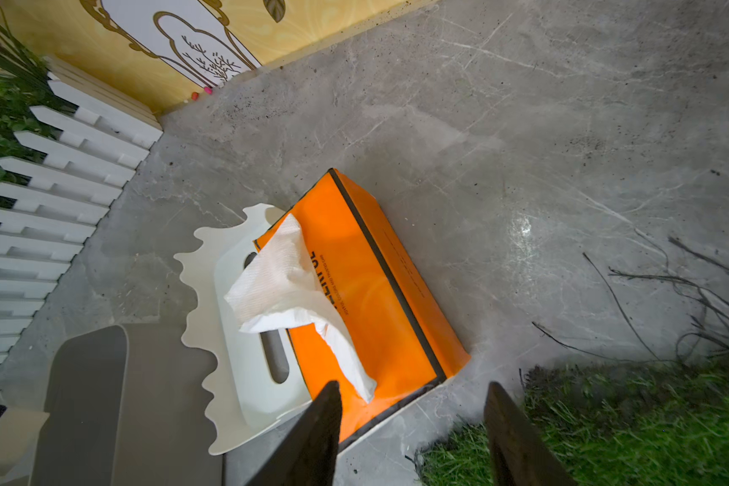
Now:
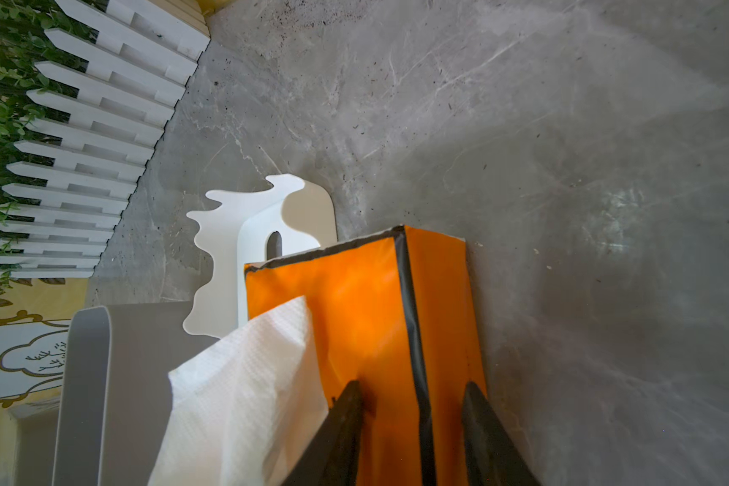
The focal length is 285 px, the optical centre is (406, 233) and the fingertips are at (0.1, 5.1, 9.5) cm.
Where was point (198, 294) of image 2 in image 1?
[189, 317]
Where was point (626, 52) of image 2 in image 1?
[429, 122]
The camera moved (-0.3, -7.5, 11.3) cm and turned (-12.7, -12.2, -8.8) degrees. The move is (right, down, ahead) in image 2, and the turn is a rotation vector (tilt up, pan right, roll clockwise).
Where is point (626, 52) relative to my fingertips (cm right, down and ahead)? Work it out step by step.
Match in image 1: (429, 122)
Lens distortion: small
Without the rotation = (429, 122) rotated by (12.7, 12.2, 8.8) degrees = (525, 44)
Disparity in x = 525 - 626 = -101 px
Pixels from centre = 525 - 406 = 119 px
Depth = (focal length · move right - pixels from centre · move ahead) / disparity = (285 · (-0.3) - 119 · 11.3) / (-101) = (-85.5 - 1344.7) / (-101) = -1430.2 / (-101) = 14.2 cm
Right of the camera ≈ 10.9 cm
Down from the camera ≈ -8.4 cm
Offset = (right, down, depth) - fingertips = (10.9, -8.4, 14.2) - (0.1, 5.1, 9.5) = (10.8, -13.5, 4.7) cm
Between the fingers? no
